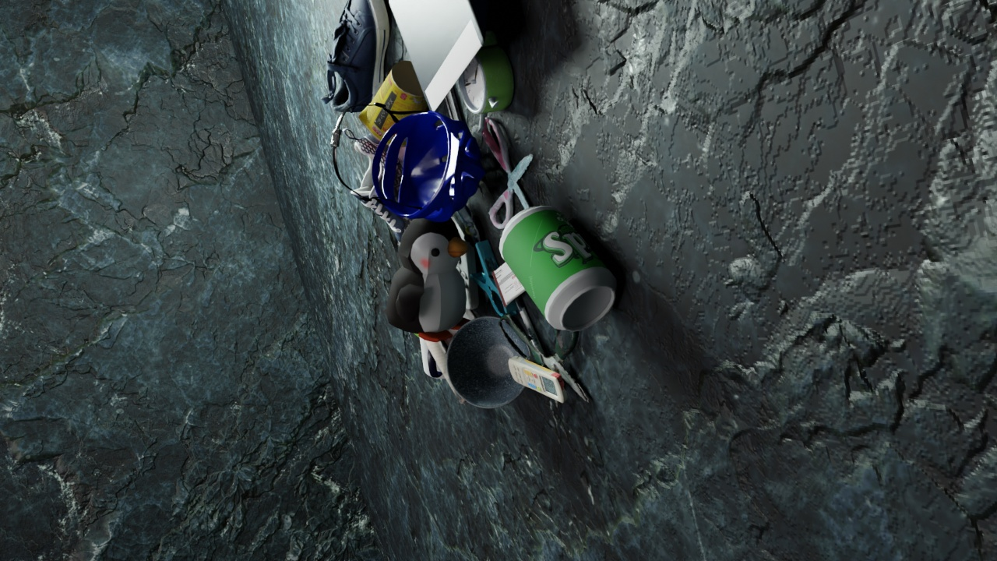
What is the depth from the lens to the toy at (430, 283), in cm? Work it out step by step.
Opposite edges: (425, 219), (425, 333)
Real size across the view: about 17.7 cm
Size in the image = 333 - 219 = 114 px
Focal length: about 710 px
Distance from the camera = focal length * real size / size in the image = 710 * 17.7 / 114 = 110.2 cm
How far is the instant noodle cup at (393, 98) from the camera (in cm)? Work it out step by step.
Opposite edges: (359, 119), (418, 82)
Real size across the view: about 11.2 cm
Size in the image = sqrt((418 - 359)^2 + (119 - 82)^2) = 70 px
Distance from the camera = focal length * real size / size in the image = 710 * 11.2 / 70 = 113.6 cm
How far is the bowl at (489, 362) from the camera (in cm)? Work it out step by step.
Opposite edges: (485, 316), (485, 408)
Real size across the view: about 14.0 cm
Size in the image = 408 - 316 = 92 px
Distance from the camera = focal length * real size / size in the image = 710 * 14.0 / 92 = 108.0 cm
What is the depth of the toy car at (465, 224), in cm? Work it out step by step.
Opposite edges: (459, 209), (476, 242)
Real size across the view: about 5.8 cm
Size in the image = sqrt((476 - 459)^2 + (242 - 209)^2) = 37 px
Distance from the camera = focal length * real size / size in the image = 710 * 5.8 / 37 = 111.3 cm
